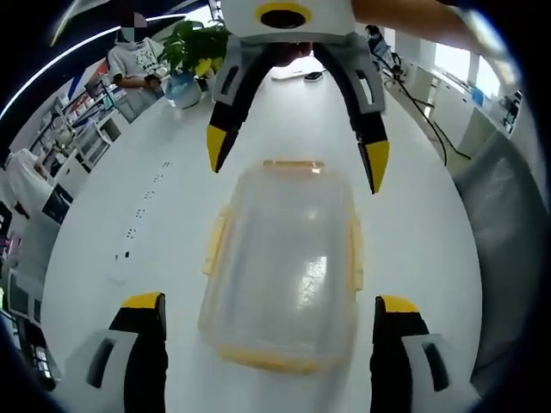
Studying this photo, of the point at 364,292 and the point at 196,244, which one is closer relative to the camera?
the point at 364,292

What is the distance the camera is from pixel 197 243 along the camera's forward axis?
0.740 ft

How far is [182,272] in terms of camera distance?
0.672 feet

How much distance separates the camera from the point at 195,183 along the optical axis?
288mm

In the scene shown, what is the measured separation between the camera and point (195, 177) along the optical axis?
0.974 ft

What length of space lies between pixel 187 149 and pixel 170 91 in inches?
13.54

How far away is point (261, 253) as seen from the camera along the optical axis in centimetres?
20.7

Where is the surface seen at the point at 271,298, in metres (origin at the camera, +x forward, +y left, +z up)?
(0.177, 0.001, -0.090)

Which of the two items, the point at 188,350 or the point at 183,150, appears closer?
the point at 188,350

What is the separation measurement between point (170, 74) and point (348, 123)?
612 mm

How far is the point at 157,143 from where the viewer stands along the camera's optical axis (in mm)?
415

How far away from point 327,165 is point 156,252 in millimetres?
293

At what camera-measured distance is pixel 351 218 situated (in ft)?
0.704

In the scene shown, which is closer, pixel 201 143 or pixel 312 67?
pixel 201 143

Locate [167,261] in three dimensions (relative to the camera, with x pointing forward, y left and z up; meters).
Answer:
(0.215, 0.146, -0.068)

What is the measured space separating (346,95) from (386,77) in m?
4.412

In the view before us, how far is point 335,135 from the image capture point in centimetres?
31.1

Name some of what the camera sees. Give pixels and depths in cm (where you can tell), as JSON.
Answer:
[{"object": "clear plastic food container", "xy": [288, 267]}, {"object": "person", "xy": [138, 60]}, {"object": "white table", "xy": [129, 215], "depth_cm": 27.7}]
